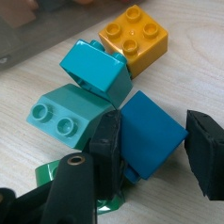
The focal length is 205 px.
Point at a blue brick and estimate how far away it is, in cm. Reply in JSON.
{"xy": [150, 135], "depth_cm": 9.0}
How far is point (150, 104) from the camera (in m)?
0.094
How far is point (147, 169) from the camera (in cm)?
8.6
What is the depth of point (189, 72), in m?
0.135
